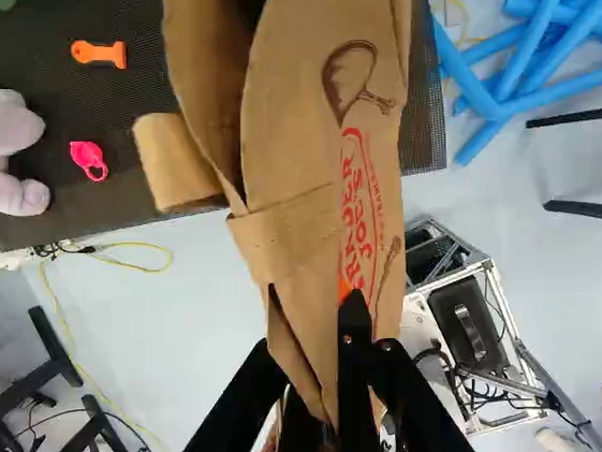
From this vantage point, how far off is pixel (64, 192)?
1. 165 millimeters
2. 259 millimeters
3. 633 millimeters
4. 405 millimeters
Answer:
3. 633 millimeters
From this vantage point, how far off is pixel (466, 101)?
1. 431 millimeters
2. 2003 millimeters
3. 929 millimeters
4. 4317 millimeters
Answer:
3. 929 millimeters
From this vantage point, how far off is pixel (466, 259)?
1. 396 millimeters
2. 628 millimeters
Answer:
2. 628 millimeters
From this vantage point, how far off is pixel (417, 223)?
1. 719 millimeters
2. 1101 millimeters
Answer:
2. 1101 millimeters
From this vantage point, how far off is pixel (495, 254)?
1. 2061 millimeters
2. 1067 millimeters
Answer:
2. 1067 millimeters
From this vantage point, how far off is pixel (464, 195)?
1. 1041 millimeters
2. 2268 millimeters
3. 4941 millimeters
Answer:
1. 1041 millimeters
